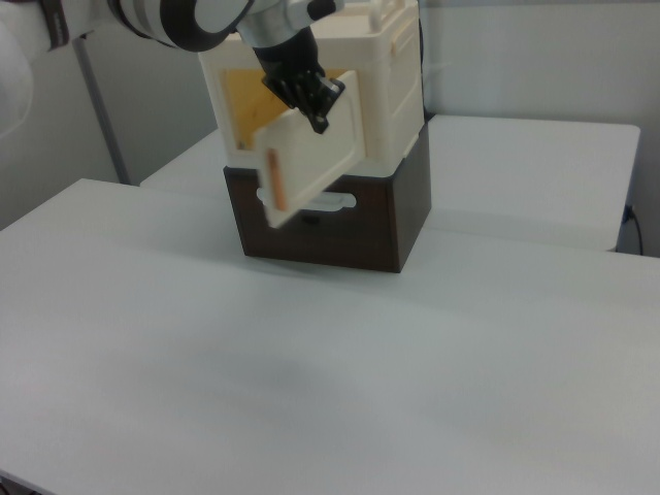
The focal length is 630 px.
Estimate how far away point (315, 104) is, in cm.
83.5
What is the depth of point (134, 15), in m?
0.636
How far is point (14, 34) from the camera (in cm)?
53.4
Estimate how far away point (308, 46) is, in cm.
75.5
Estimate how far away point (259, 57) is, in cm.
75.8
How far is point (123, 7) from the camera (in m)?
0.643
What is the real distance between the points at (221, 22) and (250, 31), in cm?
8.6
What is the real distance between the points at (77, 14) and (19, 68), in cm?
15.6
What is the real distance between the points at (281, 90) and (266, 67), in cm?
8.6
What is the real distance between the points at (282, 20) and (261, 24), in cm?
2.4
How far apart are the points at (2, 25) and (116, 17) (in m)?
0.165
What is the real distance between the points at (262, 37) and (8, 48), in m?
0.284
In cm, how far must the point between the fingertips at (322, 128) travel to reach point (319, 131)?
1.3
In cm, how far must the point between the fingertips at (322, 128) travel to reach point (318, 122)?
2.5
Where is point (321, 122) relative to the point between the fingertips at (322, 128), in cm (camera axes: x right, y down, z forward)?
-0.1, -0.3, -2.7
